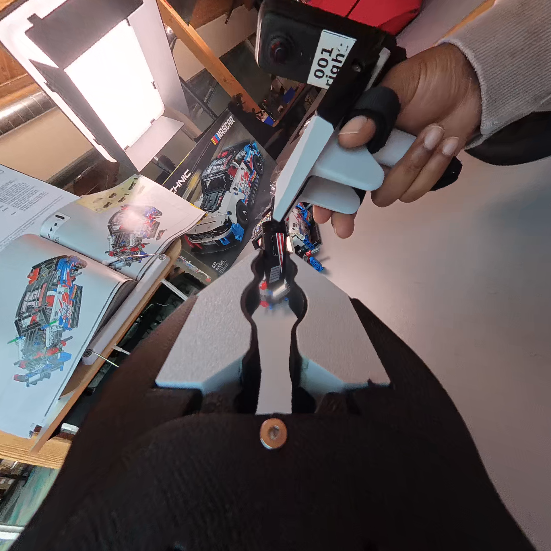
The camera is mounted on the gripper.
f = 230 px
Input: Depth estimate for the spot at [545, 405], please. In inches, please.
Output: 5 inches
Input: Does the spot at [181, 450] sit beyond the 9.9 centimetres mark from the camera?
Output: no
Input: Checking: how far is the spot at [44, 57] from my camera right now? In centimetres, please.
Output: 34 centimetres
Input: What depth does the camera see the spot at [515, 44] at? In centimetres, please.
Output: 14 centimetres
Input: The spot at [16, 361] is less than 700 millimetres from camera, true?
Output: yes
